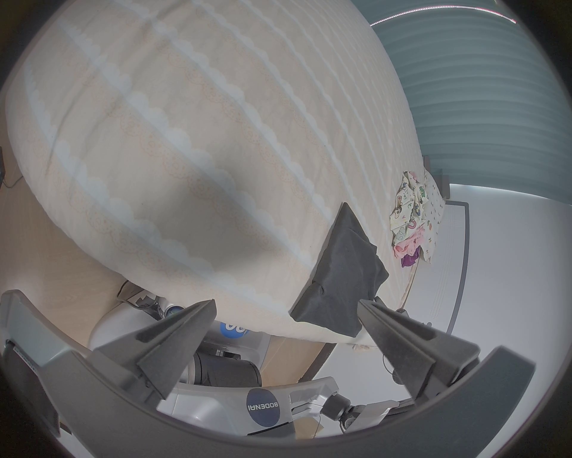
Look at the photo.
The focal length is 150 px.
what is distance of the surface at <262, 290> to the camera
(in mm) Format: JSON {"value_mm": 177}
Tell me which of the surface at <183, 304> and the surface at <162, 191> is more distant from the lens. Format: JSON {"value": "surface at <183, 304>"}
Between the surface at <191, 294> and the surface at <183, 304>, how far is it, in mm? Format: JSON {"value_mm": 15}
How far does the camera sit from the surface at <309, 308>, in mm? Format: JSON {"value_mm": 201}
